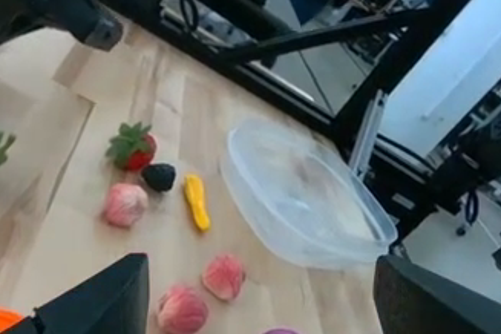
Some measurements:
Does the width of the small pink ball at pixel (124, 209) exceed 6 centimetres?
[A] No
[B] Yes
[A]

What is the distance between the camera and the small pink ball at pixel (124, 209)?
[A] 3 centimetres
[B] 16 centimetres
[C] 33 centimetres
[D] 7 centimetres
[C]

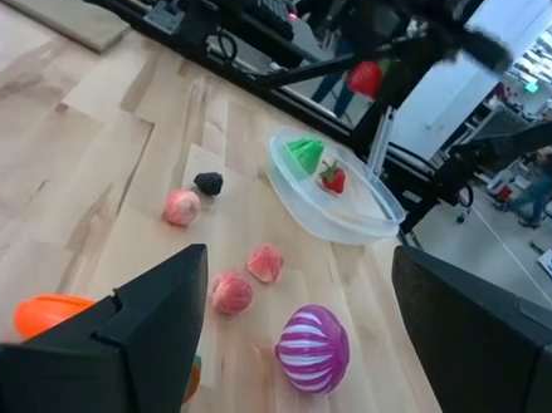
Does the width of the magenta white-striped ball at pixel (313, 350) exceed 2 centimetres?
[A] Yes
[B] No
[A]

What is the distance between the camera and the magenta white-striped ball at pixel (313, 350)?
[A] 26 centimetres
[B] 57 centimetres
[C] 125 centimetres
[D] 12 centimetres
[A]

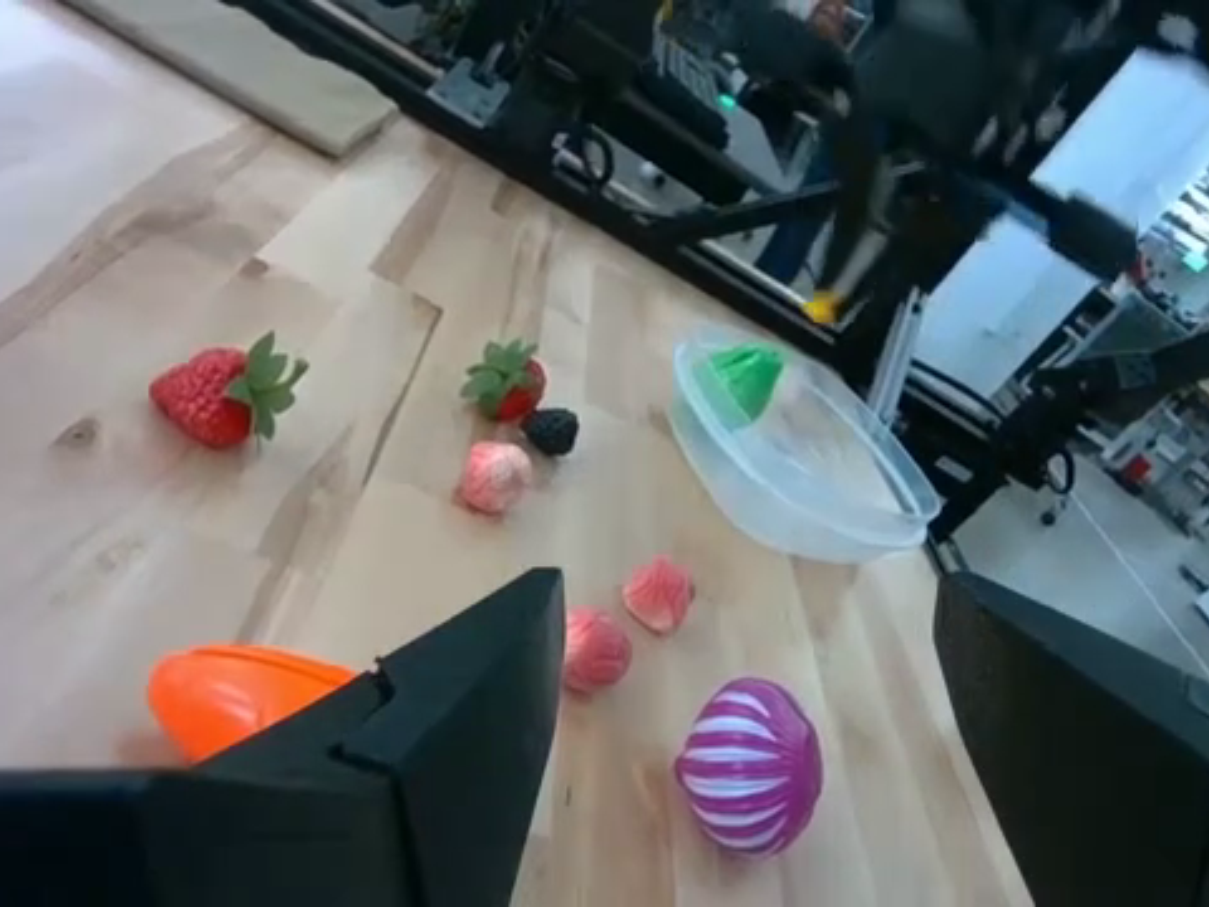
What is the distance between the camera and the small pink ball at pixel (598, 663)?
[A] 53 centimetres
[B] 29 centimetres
[B]

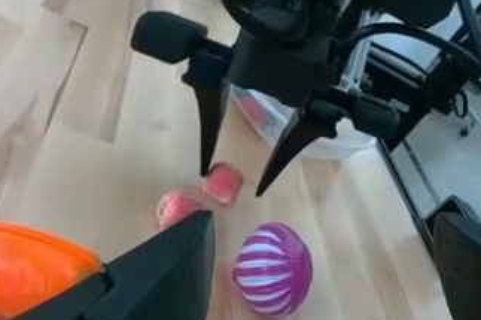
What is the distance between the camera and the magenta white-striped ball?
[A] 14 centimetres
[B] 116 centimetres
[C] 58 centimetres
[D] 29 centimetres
[D]

